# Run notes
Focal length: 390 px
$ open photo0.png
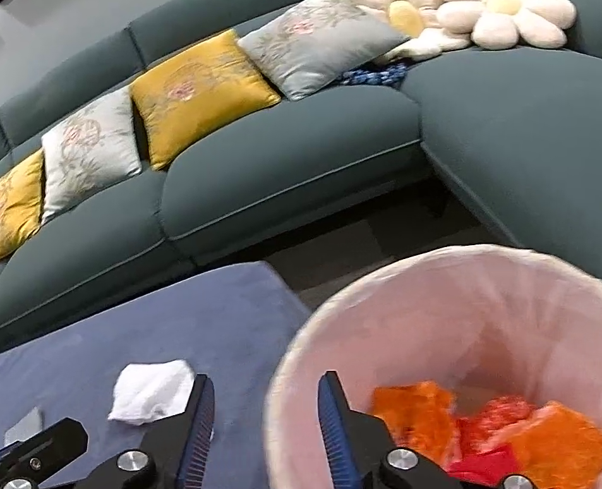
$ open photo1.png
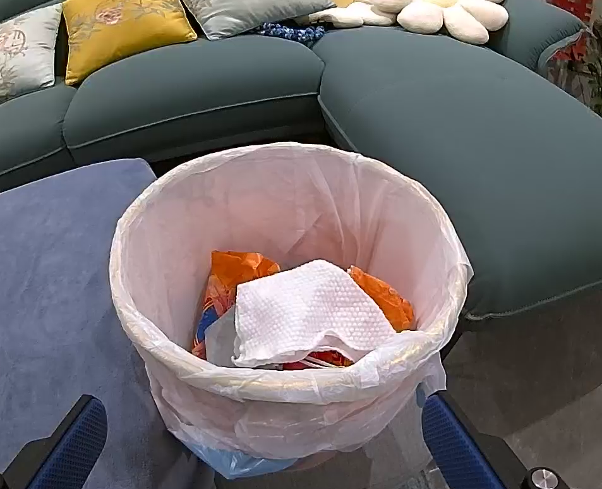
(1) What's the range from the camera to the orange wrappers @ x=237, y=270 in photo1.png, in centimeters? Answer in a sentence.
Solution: The orange wrappers @ x=237, y=270 in photo1.png appears at a camera distance of 36.3 cm.
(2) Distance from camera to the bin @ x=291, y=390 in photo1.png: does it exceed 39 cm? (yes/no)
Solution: No
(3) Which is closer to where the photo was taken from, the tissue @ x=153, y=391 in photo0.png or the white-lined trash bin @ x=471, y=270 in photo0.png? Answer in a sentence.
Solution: Of the white-lined trash bin @ x=471, y=270 in photo0.png and the tissue @ x=153, y=391 in photo0.png, the one nearer the lens is the white-lined trash bin.
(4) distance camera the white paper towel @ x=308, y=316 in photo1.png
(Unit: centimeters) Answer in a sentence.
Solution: The estimated depth of the white paper towel @ x=308, y=316 in photo1.png from the camera is 27.8 cm.
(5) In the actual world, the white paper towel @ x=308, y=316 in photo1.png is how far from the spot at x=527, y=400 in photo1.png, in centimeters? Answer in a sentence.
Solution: The white paper towel @ x=308, y=316 in photo1.png and the spot at x=527, y=400 in photo1.png are 71.6 cm apart.
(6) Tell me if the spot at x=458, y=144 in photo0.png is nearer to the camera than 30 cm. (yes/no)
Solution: No
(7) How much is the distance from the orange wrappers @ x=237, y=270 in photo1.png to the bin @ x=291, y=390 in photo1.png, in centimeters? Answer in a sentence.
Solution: In the real scene, the orange wrappers @ x=237, y=270 in photo1.png and the bin @ x=291, y=390 in photo1.png are separated by 19.9 cm, point to point.
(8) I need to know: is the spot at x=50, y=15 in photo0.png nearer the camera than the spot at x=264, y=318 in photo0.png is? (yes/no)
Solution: No
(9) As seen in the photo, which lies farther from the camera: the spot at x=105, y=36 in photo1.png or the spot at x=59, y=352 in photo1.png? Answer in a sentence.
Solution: Checking the spot at x=105, y=36 in photo1.png against the spot at x=59, y=352 in photo1.png, the farther from the camera turns out to be the spot at x=105, y=36 in photo1.png.
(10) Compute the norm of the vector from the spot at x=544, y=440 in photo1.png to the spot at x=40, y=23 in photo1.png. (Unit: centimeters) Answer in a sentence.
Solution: The vector from the spot at x=544, y=440 in photo1.png to the spot at x=40, y=23 in photo1.png has a length of 189.5 cm.
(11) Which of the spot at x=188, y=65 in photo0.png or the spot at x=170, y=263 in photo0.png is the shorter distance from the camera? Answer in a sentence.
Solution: For the spot at x=188, y=65 in photo0.png versus the spot at x=170, y=263 in photo0.png, closer to the camera is the spot at x=170, y=263 in photo0.png.
